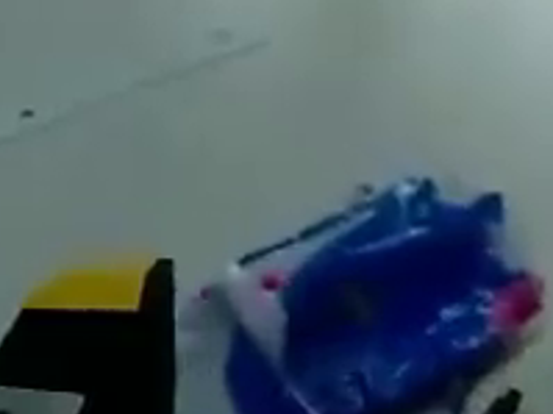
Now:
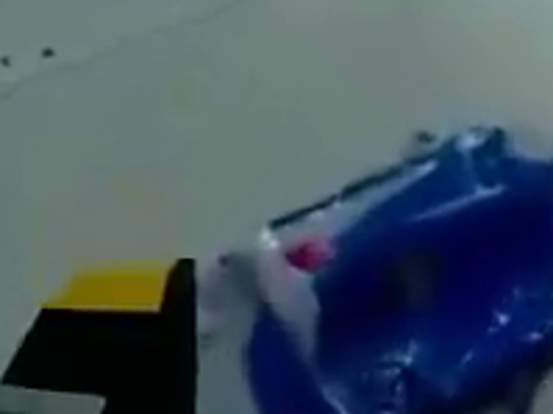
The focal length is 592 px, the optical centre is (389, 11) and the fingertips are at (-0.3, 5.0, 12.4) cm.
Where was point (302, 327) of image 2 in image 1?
[272, 340]
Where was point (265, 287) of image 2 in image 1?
[239, 310]
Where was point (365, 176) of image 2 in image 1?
[318, 221]
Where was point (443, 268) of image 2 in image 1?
[383, 293]
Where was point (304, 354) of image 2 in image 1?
[274, 362]
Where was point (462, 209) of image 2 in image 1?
[396, 245]
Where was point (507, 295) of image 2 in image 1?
[437, 314]
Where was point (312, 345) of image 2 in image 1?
[281, 354]
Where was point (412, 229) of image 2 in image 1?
[355, 260]
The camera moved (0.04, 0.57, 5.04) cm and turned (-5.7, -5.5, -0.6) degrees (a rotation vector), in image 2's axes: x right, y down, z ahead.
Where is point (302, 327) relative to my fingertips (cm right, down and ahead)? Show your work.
In image 1: (272, 340)
Lens distortion: too large to triangulate
Depth by eye ~ 19.0 cm
Right of the camera ~ -3.1 cm
Down from the camera ~ 11.4 cm
Offset = (right, down, depth) - fingertips = (-3.1, 11.4, 19.0) - (-0.3, 5.0, 12.4) = (-2.8, 6.4, 6.6) cm
If I closed now, would that point be between the fingertips? no
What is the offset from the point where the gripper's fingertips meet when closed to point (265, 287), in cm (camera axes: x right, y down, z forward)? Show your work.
In image 1: (239, 310)
Lens distortion: too large to triangulate
Depth by eye ~ 21.6 cm
Right of the camera ~ -5.0 cm
Down from the camera ~ 11.1 cm
Offset = (right, down, depth) - fingertips = (-5.0, 11.1, 21.6) - (-0.3, 5.0, 12.4) = (-4.7, 6.1, 9.2) cm
If I closed now, would that point be between the fingertips? no
